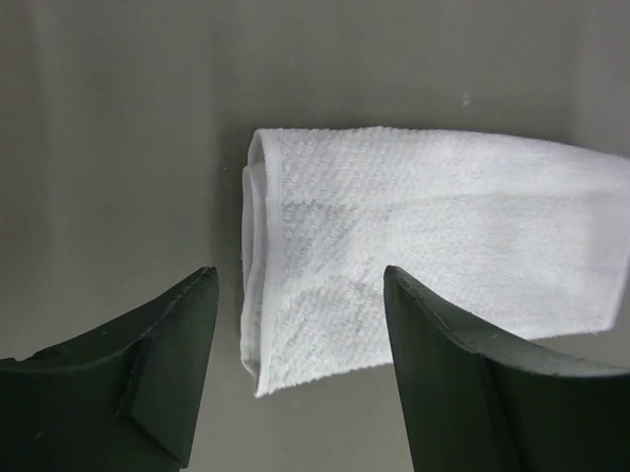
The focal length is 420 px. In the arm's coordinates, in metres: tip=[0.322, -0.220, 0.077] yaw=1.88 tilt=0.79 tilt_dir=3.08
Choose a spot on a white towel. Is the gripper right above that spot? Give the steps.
White towel: at (510, 225)
Going straight down, the gripper lands at: (276, 259)
Offset right in the image: about 0.140 m
Offset up in the image: about 0.006 m
Image right, in the arm's axes = (cos(yaw), sin(yaw)) = (cos(1.88), sin(1.88)) = (-0.304, 0.953)
Image up, in the arm's axes = (-sin(yaw), cos(yaw)) = (-0.953, -0.304)
Move = offset right * image right + offset up * image up = 0.140 * (-0.304, 0.953) + 0.006 * (-0.953, -0.304) = (-0.048, 0.132) m
Goal = tip + move = (0.322, -0.220) + (-0.048, 0.132) = (0.274, -0.088) m
Length of the move = sqrt((-0.048)^2 + 0.132^2) = 0.140 m
Lined up (within 0.02 m)? 0.140 >= 0.02, so no
